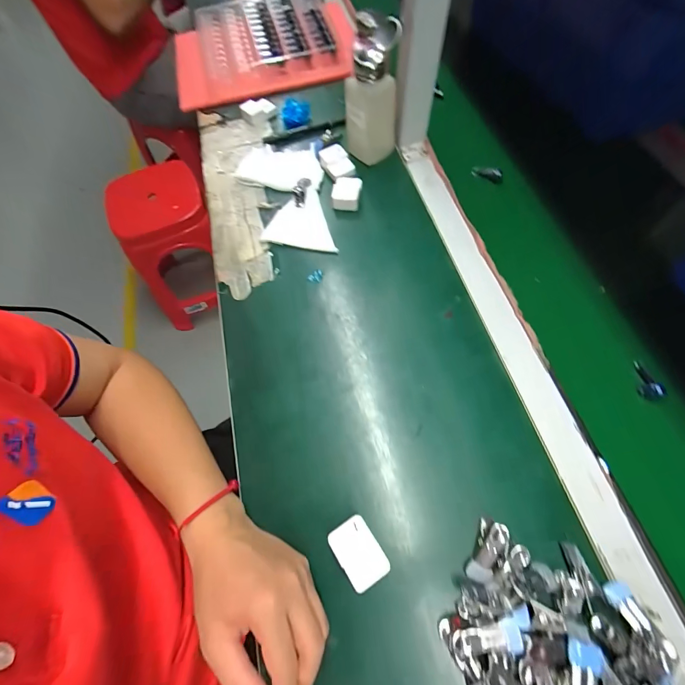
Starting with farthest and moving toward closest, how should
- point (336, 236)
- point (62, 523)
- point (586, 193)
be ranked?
point (586, 193), point (336, 236), point (62, 523)

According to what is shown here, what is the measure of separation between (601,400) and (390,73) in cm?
54.6

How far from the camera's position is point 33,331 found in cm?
28.1

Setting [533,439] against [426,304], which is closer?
[533,439]

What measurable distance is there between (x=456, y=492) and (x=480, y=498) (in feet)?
0.074

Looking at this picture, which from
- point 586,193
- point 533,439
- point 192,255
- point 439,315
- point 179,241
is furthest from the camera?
point 192,255

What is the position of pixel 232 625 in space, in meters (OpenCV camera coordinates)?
(-0.078, 0.201, 0.246)

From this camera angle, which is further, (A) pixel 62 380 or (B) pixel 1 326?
(A) pixel 62 380

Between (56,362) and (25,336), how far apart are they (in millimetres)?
29

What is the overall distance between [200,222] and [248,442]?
0.792m

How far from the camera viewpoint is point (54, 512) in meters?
0.221

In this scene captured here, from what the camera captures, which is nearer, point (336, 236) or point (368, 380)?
point (368, 380)

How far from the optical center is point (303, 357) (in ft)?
1.306

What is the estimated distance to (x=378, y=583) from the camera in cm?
30.0

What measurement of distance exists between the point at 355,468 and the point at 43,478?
24.0 centimetres

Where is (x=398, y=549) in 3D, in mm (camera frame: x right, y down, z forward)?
(50, 185, 312)

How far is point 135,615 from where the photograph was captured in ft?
0.885

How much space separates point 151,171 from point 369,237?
0.860 m

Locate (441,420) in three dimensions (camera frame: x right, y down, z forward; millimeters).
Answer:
(103, 81, 360)

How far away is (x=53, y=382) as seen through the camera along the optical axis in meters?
0.282

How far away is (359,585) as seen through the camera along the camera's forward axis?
0.962 ft

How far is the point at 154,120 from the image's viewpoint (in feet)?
3.630

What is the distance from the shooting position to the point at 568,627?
0.864 feet
